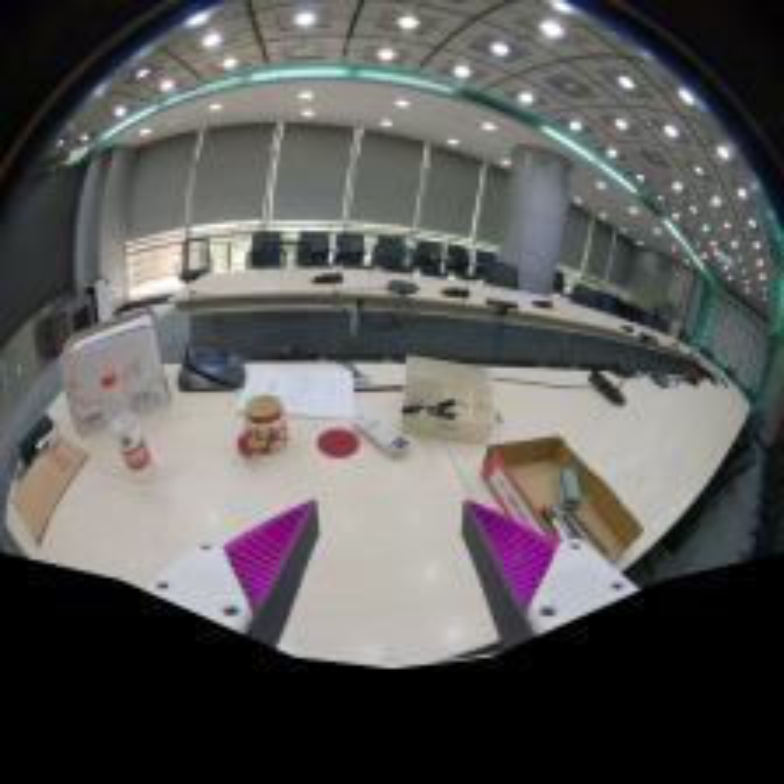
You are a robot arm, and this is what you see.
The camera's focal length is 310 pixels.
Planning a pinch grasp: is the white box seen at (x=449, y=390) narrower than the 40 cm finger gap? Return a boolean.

True

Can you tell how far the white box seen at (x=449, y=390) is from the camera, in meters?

Depth: 0.740 m.

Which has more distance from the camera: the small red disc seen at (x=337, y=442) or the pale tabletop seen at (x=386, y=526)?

the small red disc

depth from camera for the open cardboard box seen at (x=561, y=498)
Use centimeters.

About 54.4 cm from the camera.

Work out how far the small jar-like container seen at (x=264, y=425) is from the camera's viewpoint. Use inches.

Roughly 21.2 in.

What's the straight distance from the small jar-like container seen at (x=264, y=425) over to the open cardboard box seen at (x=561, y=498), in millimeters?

~619 mm

